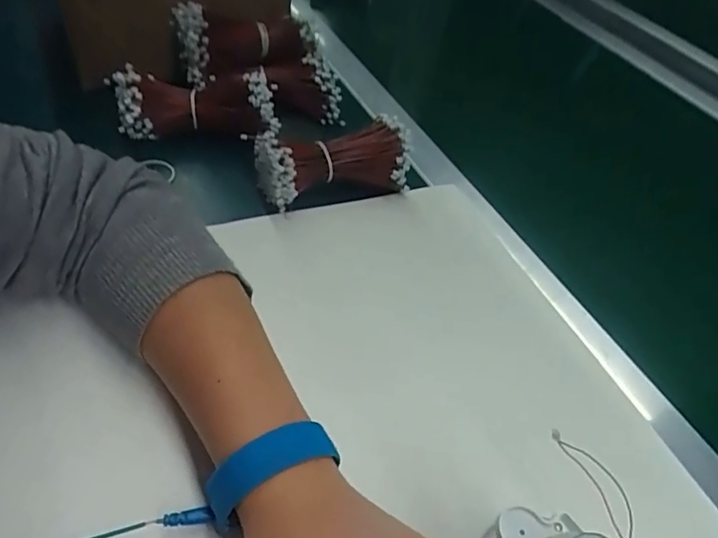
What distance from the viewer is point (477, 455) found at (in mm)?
416

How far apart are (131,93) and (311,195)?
163mm

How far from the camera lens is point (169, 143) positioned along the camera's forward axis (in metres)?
0.426

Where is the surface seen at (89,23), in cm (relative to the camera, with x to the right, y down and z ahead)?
(-23.5, -21.4, 44.4)

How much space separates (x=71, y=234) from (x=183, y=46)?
23.9 centimetres

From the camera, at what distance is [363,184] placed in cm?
42.0

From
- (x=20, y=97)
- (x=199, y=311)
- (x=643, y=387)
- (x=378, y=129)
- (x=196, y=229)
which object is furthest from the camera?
(x=20, y=97)

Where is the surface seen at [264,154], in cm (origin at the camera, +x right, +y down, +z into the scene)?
(-7.2, -8.7, 38.6)

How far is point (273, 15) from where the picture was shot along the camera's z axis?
0.457m

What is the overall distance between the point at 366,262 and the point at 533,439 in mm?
189

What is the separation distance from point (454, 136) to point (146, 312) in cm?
49.1

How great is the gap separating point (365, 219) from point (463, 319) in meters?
0.110

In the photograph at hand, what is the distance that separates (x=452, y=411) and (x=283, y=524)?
0.829 ft

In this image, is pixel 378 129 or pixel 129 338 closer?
pixel 129 338

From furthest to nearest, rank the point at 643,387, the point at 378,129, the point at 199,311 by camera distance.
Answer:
the point at 378,129 > the point at 643,387 > the point at 199,311

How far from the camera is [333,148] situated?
1.300 ft

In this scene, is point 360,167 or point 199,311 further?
point 360,167

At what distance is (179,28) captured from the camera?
17.17 inches

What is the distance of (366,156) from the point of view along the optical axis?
1.328 feet

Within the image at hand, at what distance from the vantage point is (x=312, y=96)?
1.566 ft

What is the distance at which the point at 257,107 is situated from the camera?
0.420m

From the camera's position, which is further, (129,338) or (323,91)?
(323,91)

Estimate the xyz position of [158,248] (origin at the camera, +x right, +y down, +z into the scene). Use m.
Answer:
(-0.108, -0.011, 0.274)
